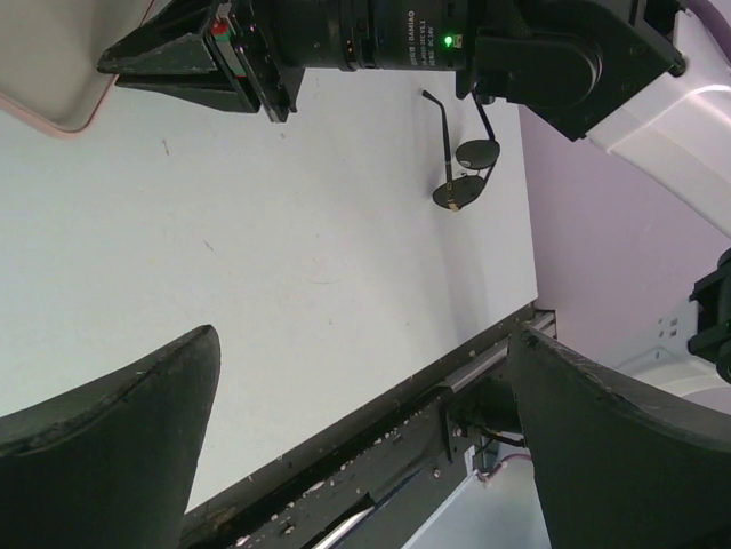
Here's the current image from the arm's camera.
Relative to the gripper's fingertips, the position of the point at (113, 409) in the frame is lower.
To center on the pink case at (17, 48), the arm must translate left.
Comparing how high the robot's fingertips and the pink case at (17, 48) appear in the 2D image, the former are lower.
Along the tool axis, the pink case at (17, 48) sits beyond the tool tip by 17.3 cm.
